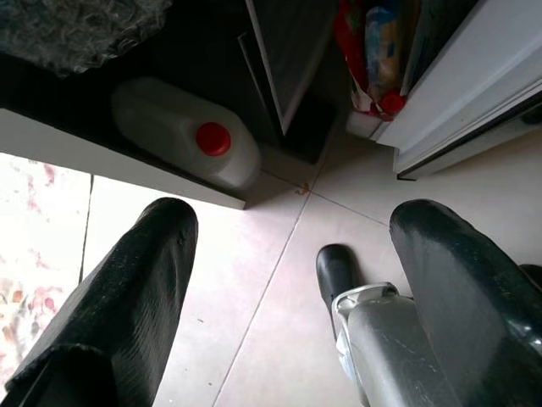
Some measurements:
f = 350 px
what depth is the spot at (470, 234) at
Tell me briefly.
Looks like 2.8 inches.

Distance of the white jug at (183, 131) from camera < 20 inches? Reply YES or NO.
YES.

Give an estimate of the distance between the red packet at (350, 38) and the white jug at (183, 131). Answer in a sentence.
The distance is about 8.7 inches.

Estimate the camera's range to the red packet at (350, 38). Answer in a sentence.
I'd estimate 15.4 inches.

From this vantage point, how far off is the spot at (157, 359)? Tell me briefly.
Looks like 2.8 inches.

